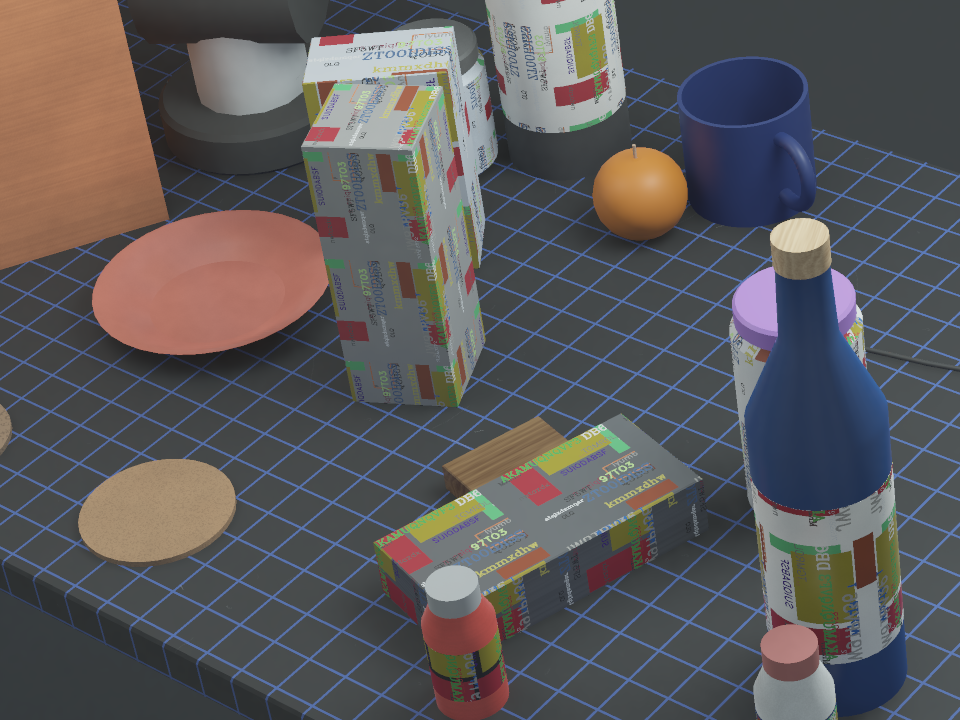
Does pixel (619, 440) fall at a range of less than 20 feet from the camera? Answer yes or no. yes
What depth does the camera see the coaster at (157, 512) at? Roughly is fine. Tell me briefly. Estimated at 6 feet.
Say which is more distant from the camera: the bottle at (793, 678) or pixel (173, 506). Tell me briefly. Pixel (173, 506) is more distant.
From the bottle at (793, 678), how far is the mug at (747, 141)? Roughly is fine. Tell me briefly. Looks like 2 feet.
